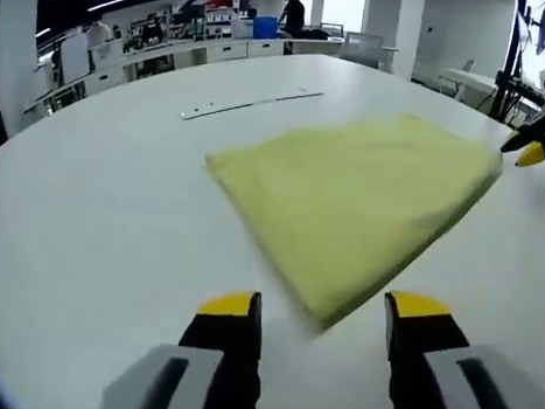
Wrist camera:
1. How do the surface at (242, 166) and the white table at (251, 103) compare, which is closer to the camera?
the surface at (242, 166)
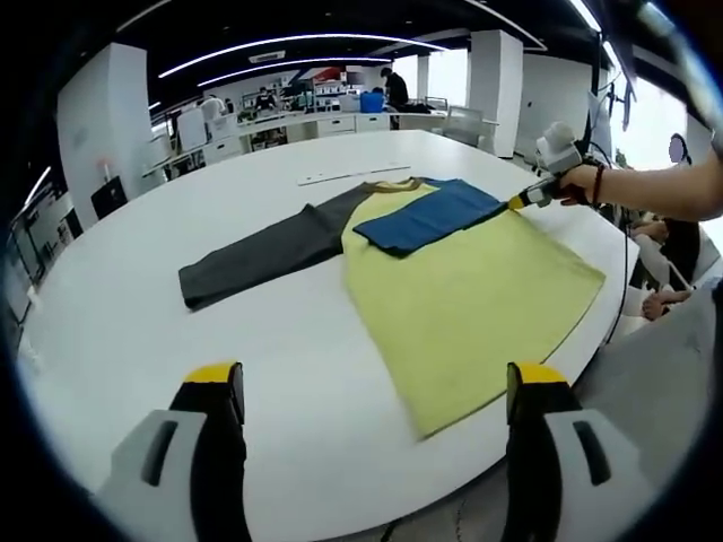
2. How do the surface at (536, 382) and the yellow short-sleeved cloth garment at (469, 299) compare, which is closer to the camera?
the surface at (536, 382)
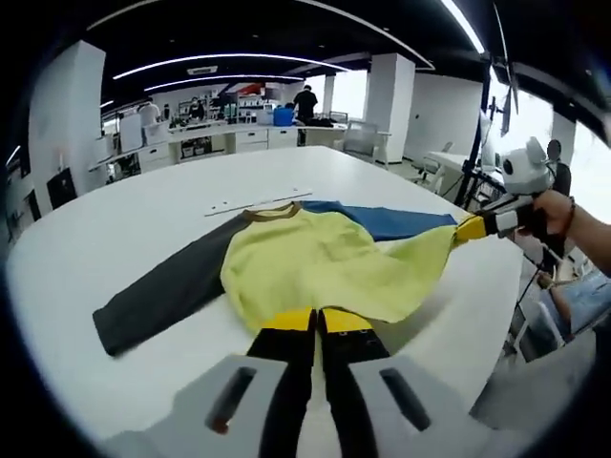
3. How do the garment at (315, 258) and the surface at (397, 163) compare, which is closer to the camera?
the garment at (315, 258)
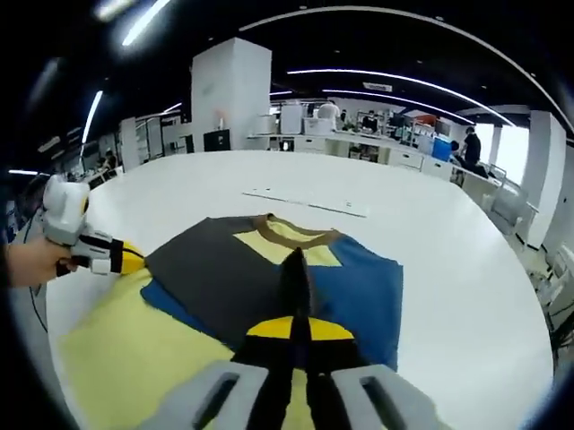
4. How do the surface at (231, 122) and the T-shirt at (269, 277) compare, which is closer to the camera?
the T-shirt at (269, 277)
